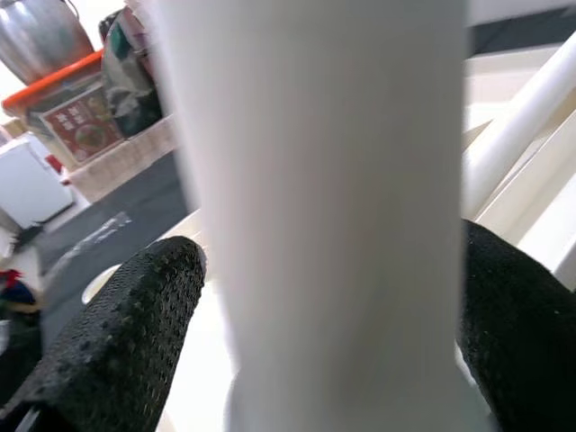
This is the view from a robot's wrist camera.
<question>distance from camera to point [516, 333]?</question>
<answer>0.07 m</answer>
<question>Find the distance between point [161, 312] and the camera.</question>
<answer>0.07 m</answer>
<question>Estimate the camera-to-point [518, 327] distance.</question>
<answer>0.07 m</answer>
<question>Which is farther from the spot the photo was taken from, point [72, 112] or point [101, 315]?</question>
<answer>point [72, 112]</answer>
